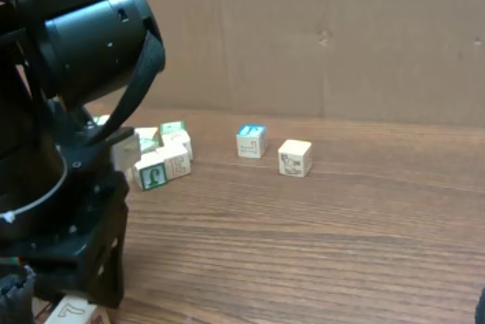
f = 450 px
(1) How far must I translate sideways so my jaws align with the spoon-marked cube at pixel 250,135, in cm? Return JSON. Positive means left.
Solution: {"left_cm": 2.2}
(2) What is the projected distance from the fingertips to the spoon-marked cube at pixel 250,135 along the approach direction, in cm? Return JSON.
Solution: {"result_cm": 41.9}
